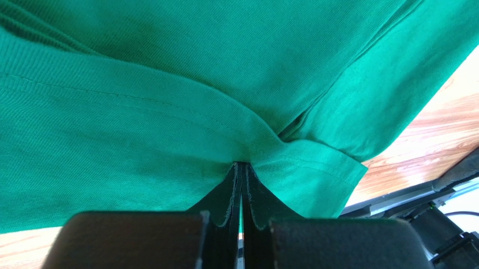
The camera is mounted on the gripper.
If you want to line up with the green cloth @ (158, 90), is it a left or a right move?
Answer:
The answer is left.
